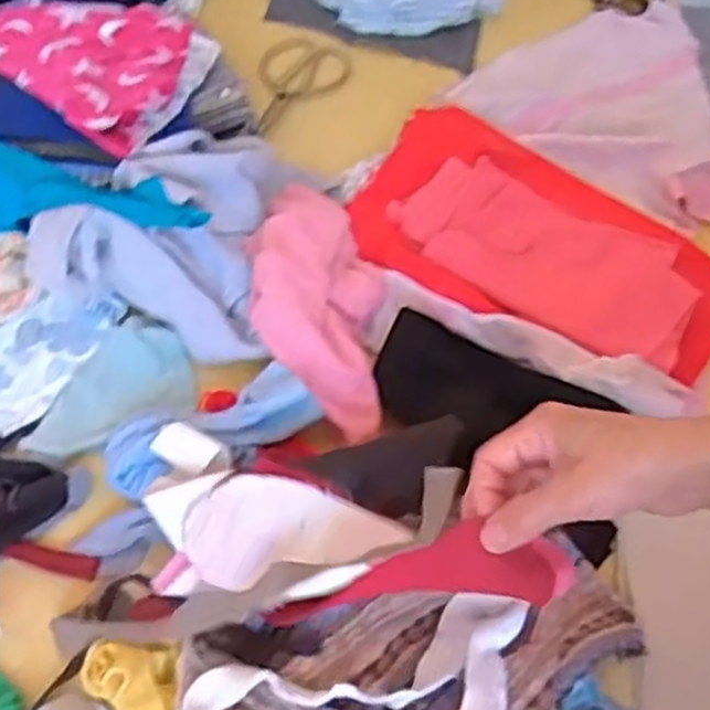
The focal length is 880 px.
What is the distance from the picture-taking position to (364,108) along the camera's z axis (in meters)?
0.898

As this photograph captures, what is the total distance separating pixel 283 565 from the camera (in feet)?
1.732

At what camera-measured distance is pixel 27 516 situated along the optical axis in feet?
2.072

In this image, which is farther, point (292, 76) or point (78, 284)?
point (292, 76)

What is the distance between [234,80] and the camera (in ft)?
2.682

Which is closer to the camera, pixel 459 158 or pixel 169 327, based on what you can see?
pixel 169 327

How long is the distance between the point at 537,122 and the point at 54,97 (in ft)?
1.407

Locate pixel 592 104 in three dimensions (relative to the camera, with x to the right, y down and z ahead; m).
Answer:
(0.236, -0.249, 0.852)

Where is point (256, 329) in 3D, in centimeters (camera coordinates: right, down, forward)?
(-7.3, -2.0, 68.2)

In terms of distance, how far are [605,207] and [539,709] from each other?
456mm

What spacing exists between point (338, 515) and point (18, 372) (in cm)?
29.6

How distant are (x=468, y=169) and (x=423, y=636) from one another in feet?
1.367

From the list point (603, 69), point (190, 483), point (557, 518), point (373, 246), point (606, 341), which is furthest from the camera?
point (603, 69)

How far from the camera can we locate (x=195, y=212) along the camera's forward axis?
68.6 cm

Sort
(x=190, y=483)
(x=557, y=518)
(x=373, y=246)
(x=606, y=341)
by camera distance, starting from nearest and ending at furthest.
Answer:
(x=557, y=518)
(x=190, y=483)
(x=606, y=341)
(x=373, y=246)

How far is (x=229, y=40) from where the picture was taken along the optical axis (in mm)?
959

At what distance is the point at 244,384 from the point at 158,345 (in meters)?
0.075

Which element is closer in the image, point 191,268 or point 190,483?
point 190,483

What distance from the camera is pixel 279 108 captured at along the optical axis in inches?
34.24

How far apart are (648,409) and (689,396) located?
0.054 metres

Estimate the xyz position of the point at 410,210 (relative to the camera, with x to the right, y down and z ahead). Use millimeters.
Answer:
(49, -127, 769)

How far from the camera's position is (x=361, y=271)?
72.4 centimetres

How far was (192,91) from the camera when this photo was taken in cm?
79.4
